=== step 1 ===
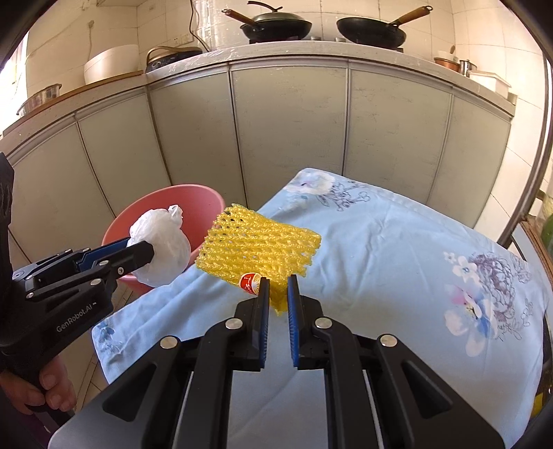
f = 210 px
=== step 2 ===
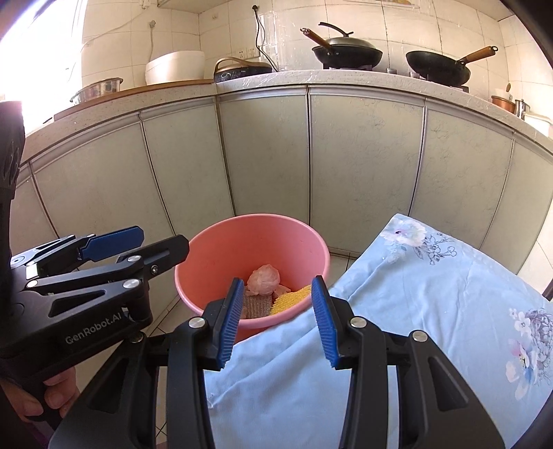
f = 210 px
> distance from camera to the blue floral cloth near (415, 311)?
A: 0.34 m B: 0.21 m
B
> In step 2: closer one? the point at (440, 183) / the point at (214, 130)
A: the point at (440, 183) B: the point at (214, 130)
A
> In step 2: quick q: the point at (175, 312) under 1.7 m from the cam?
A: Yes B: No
A
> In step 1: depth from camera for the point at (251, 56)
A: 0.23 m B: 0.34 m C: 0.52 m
C
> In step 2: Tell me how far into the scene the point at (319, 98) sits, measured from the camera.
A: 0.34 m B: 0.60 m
B
